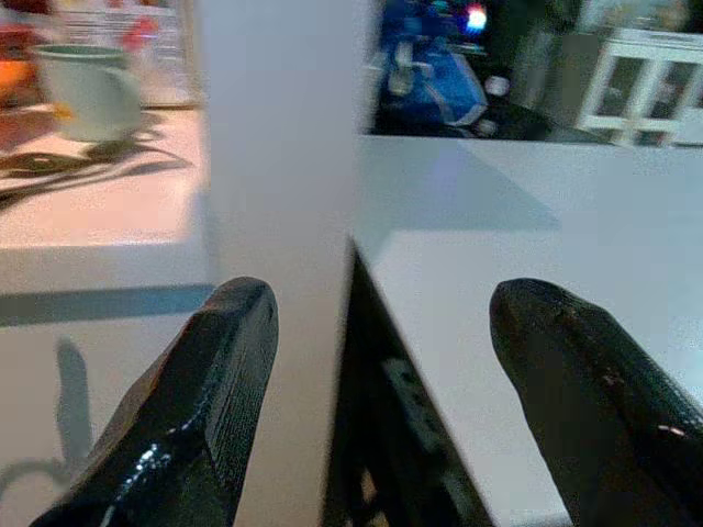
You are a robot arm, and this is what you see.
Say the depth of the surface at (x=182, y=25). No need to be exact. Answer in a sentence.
The camera is separated from the surface at (x=182, y=25) by 20 inches.

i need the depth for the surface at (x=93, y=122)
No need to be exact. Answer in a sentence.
From where the picture was taken, the surface at (x=93, y=122) is about 17 inches away.

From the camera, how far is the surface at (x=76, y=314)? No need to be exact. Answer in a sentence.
The surface at (x=76, y=314) has a depth from the camera of 12 inches.

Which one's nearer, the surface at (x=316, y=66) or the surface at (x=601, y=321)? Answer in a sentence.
Depth-wise, of the surface at (x=316, y=66) and the surface at (x=601, y=321), the nearer is the surface at (x=601, y=321).

